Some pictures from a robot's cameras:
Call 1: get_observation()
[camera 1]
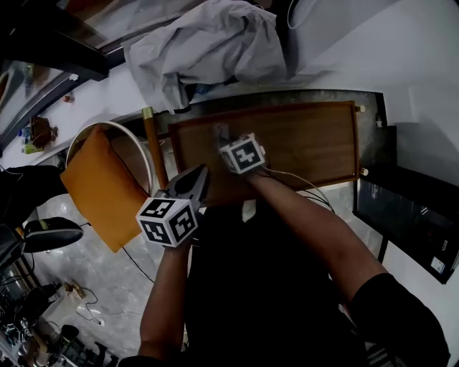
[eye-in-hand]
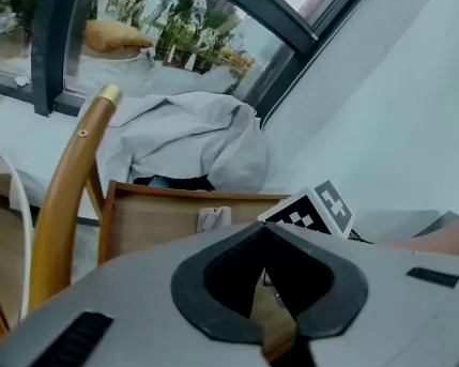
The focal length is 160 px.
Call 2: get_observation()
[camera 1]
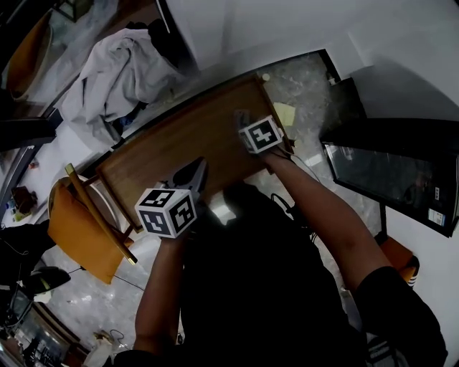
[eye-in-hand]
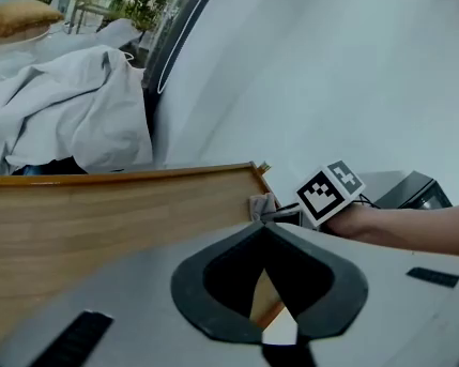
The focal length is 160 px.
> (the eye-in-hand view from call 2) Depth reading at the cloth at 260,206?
about 34.0 cm
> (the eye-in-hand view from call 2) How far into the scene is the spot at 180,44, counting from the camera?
about 38.5 cm
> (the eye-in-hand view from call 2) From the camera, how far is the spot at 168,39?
about 41.9 cm
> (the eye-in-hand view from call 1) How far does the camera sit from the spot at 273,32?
about 42.0 cm
